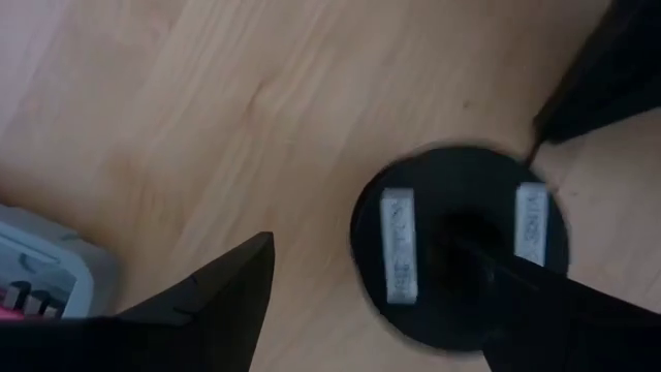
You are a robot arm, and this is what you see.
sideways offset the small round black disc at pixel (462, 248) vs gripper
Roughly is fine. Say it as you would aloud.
three centimetres right
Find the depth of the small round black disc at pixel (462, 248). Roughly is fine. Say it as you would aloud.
ten centimetres
